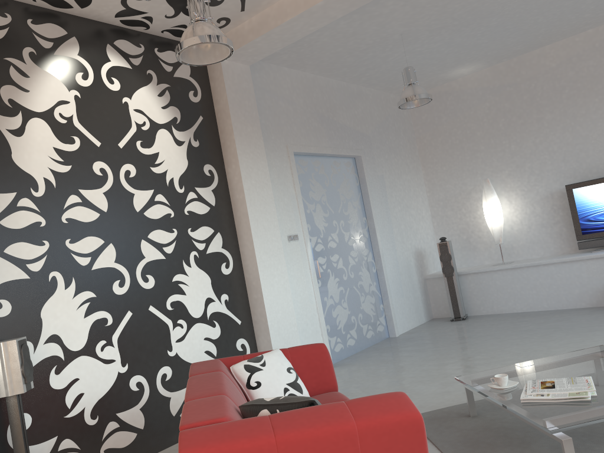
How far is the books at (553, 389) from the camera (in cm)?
290.1
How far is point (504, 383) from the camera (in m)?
3.13
